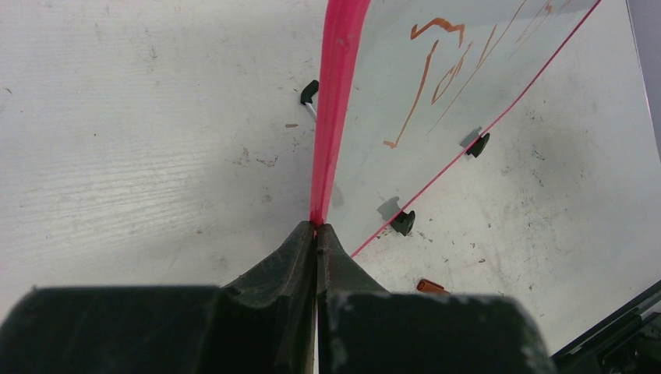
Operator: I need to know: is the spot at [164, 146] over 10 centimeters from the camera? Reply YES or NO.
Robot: YES
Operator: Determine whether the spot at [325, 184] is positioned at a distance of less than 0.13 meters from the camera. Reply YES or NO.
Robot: YES
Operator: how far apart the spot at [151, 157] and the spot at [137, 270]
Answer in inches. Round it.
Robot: 3 inches
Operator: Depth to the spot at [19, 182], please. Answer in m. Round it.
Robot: 0.22 meters
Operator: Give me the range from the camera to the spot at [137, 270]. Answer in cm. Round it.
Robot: 25 centimeters
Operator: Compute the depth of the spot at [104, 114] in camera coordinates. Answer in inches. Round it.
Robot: 10 inches
